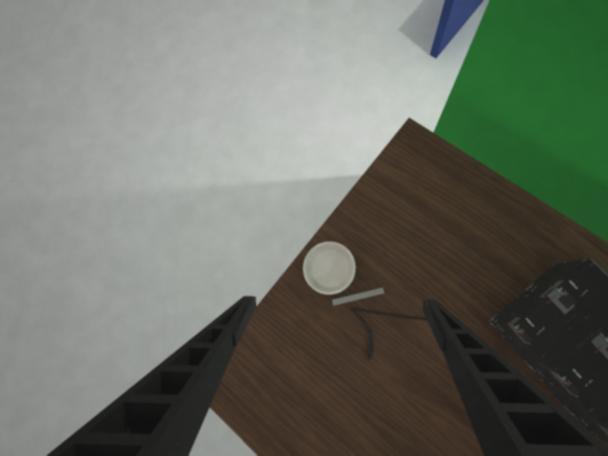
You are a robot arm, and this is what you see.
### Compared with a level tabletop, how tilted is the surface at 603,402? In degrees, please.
roughly 0 deg

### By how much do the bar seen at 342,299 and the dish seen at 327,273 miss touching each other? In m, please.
roughly 0.011 meters

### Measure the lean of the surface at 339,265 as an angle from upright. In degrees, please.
roughly 90 deg

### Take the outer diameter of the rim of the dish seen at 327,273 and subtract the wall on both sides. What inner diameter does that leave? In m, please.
roughly 0.072 meters

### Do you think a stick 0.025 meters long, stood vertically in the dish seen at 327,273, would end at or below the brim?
no

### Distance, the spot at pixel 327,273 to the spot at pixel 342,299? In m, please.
roughly 0.046 meters

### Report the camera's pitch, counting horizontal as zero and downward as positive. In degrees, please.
roughly 74 deg

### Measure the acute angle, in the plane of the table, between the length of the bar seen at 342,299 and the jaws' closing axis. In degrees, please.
roughly 14 deg

